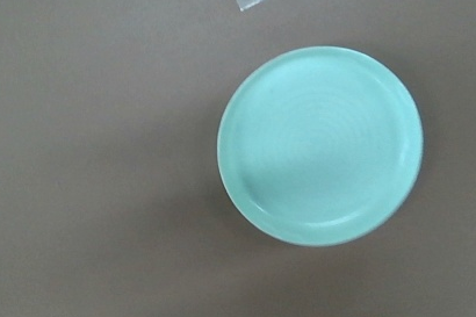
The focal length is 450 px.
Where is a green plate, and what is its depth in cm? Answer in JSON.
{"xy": [322, 138], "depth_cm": 41.7}
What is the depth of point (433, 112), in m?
0.413
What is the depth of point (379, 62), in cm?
40.0
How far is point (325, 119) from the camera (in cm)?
41.2
